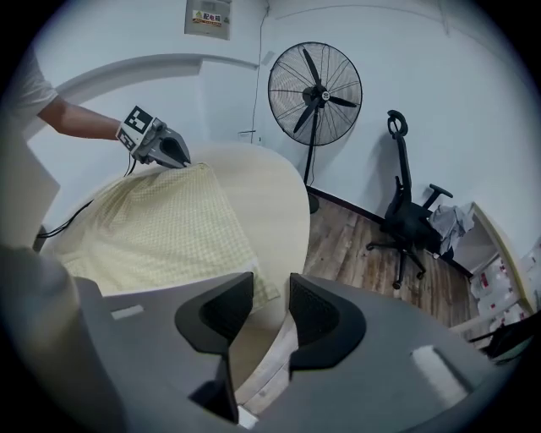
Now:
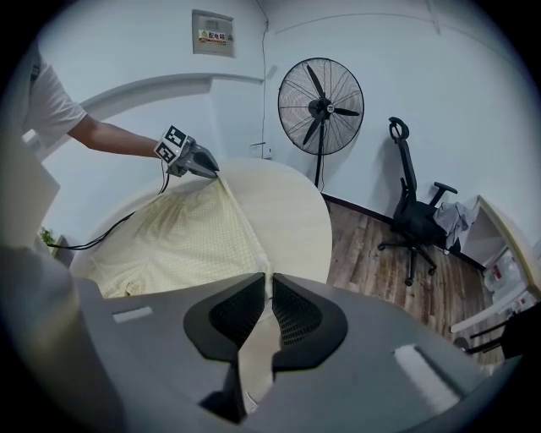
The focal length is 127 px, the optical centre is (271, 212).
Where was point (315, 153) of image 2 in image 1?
[307, 143]
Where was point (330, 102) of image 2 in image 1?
[325, 89]
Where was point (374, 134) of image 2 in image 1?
[371, 127]
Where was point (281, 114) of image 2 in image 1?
[271, 97]
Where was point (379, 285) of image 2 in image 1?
[366, 287]
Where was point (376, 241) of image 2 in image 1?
[365, 240]
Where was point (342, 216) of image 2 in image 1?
[331, 213]
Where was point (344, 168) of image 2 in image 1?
[336, 162]
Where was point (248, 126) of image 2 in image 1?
[238, 112]
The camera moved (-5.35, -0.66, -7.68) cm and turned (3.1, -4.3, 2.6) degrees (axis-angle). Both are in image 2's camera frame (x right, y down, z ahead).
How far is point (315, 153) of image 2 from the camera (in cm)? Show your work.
Same point in image 1: (307, 143)
Lens distortion: too large to triangulate
Estimated depth ≈ 106.1 cm
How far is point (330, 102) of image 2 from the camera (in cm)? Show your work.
Same point in image 1: (325, 89)
Lens distortion: too large to triangulate
Estimated depth ≈ 75.6 cm
